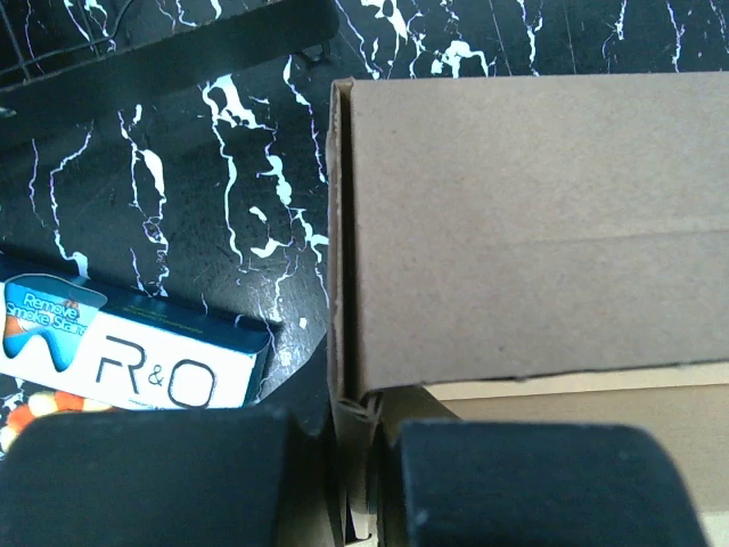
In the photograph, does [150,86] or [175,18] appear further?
[175,18]

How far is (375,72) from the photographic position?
24.6cm

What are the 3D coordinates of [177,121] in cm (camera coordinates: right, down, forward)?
(-10.7, -8.8, 24.9)

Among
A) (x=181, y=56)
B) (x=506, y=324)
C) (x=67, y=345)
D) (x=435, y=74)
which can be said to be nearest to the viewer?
(x=506, y=324)

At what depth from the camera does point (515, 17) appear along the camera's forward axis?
24.2 cm

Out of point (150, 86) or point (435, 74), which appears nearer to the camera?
point (150, 86)

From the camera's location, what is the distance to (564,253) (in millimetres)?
68

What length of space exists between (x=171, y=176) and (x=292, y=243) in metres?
0.079

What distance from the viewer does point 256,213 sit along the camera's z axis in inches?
10.02

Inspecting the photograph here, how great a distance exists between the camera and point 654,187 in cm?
7.4

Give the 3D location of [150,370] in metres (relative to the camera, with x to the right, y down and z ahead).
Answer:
(-0.109, 0.047, 0.224)

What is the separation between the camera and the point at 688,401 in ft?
0.706

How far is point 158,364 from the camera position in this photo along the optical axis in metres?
0.224

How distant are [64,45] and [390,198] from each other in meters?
0.272

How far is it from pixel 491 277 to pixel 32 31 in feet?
0.993

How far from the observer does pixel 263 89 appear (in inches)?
9.72

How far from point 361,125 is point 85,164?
0.241 m

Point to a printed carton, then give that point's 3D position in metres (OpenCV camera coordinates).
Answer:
[137,365], at (-0.116, 0.044, 0.224)
